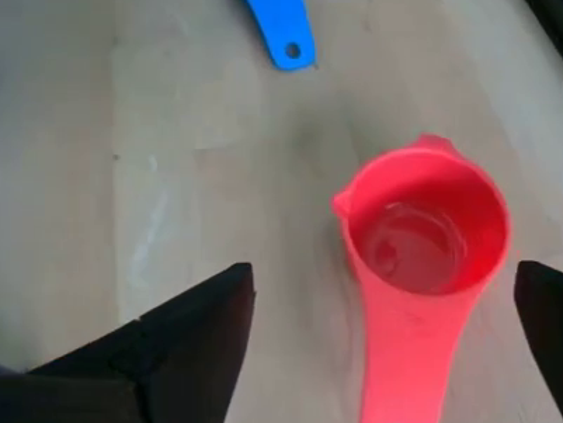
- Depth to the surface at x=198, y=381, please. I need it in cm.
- 7.8 cm
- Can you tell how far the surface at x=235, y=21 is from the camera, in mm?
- 323 mm
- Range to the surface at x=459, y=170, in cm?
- 20.2 cm
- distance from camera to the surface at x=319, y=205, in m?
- 0.251 m
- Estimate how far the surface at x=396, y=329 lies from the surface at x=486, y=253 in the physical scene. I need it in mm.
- 52 mm
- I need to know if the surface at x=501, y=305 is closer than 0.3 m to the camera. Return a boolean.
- True
